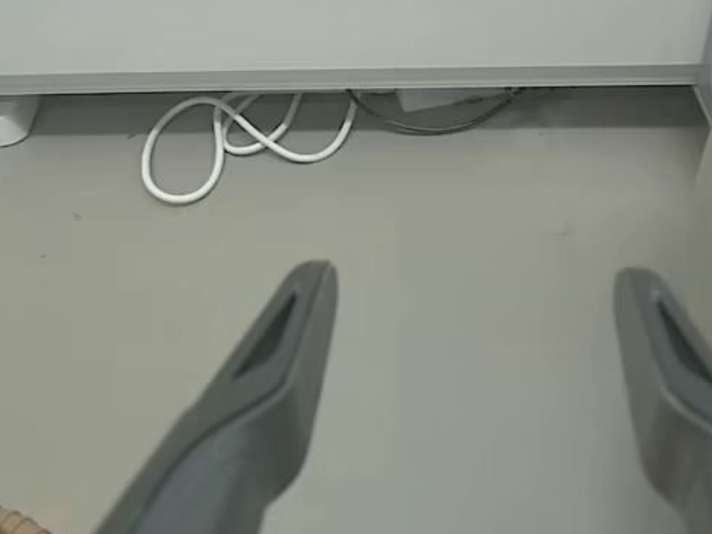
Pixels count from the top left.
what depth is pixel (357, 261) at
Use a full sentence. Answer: From the viewpoint of this photo, pixel (357, 261) is 58.0 cm away.
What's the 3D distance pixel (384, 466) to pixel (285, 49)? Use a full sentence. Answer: The distance separating pixel (384, 466) and pixel (285, 49) is roughly 36.7 cm.
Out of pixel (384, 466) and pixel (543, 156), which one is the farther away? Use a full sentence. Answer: Checking pixel (384, 466) against pixel (543, 156), the farther from the camera turns out to be pixel (543, 156).
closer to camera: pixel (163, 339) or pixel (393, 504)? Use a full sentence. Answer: Looking at pixel (163, 339) and pixel (393, 504), the camera sits closer to pixel (393, 504).
